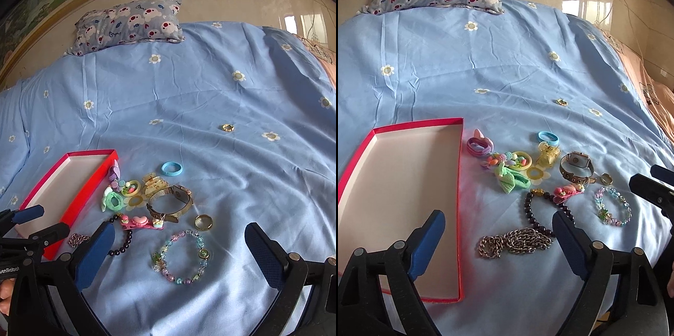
which is nearer, the pink hair clip at [141, 222] or the spot at [82, 70] the pink hair clip at [141, 222]
which is nearer, the watch at [176, 196] or the spot at [121, 126] the watch at [176, 196]
which is nearer, the spot at [156, 217] or the spot at [210, 66] the spot at [156, 217]
which is nearer, the spot at [222, 189] or the spot at [183, 231] the spot at [183, 231]
Camera-to-spot at [99, 197] range (centimeters)? Round it. 28 centimetres
